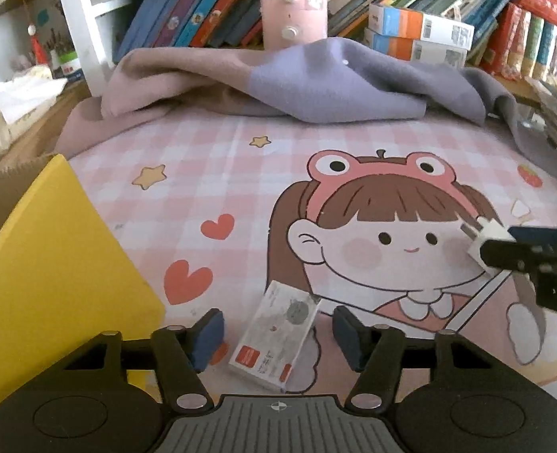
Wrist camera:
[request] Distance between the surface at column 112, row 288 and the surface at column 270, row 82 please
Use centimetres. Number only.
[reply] 23.3
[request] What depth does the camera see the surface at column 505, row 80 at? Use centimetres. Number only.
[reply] 34.7
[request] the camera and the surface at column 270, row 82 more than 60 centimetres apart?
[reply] no
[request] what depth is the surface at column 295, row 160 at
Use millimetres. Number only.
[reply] 262
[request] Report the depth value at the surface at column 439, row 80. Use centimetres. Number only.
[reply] 28.1
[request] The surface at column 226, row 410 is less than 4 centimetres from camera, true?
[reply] no
